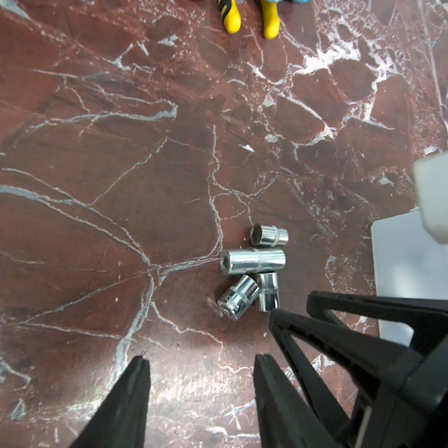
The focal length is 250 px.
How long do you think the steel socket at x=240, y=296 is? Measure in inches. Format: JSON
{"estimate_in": 1.1}
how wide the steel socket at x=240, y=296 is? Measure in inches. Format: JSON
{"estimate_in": 0.7}
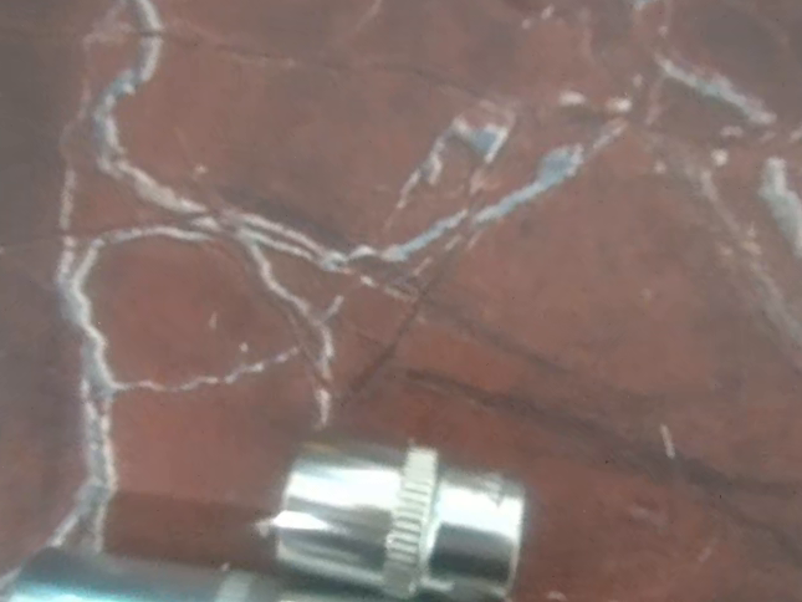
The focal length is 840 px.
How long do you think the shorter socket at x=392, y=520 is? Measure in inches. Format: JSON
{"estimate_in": 1.0}
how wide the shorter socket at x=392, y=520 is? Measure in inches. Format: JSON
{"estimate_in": 0.6}
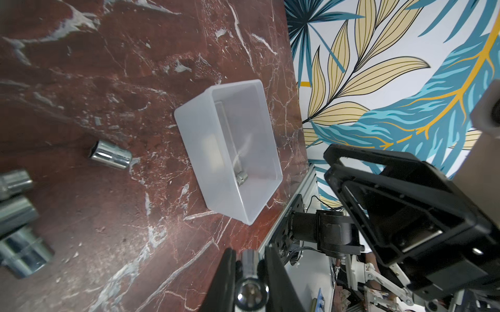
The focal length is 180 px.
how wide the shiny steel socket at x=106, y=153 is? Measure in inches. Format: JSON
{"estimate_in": 0.7}
